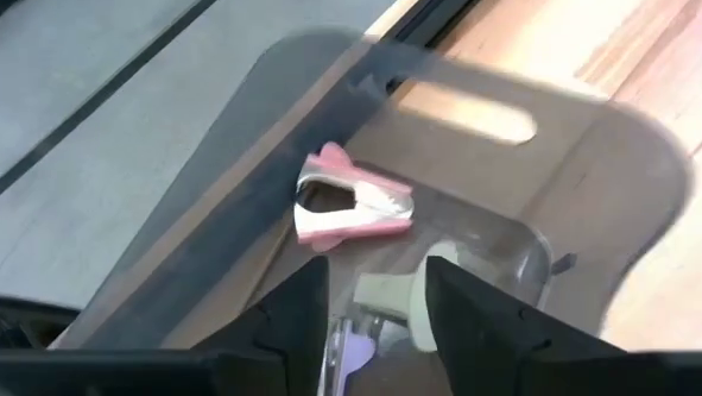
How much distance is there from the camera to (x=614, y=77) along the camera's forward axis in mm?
205

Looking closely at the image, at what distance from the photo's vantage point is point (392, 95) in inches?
8.79

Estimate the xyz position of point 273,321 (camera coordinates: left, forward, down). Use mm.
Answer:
(13, 66, 21)

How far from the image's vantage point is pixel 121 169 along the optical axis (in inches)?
54.08

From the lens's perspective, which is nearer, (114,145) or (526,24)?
(526,24)

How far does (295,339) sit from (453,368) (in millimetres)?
43

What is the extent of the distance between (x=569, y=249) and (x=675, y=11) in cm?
15.5

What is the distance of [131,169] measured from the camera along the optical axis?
1.367 meters

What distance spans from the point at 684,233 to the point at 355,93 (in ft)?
0.546

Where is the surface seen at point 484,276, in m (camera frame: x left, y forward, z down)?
(-0.060, 0.174, 0.036)

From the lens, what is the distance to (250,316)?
68 millimetres

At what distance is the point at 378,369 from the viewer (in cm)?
16.1

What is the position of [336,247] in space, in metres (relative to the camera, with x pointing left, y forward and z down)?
(0.007, 0.186, 0.024)

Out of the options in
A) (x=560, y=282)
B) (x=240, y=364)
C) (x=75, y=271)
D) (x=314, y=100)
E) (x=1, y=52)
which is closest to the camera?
(x=240, y=364)

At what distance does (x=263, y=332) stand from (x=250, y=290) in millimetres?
128

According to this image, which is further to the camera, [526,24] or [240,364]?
[526,24]

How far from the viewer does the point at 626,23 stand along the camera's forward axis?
0.712 feet

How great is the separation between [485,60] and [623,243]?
0.394 feet

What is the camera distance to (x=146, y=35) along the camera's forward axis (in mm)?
1632

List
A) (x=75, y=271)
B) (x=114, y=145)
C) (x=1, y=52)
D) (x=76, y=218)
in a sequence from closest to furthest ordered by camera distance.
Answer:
(x=75, y=271) → (x=76, y=218) → (x=114, y=145) → (x=1, y=52)

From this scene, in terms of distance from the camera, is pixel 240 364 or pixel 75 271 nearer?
pixel 240 364

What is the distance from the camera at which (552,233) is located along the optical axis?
0.178 meters

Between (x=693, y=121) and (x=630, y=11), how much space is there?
76mm
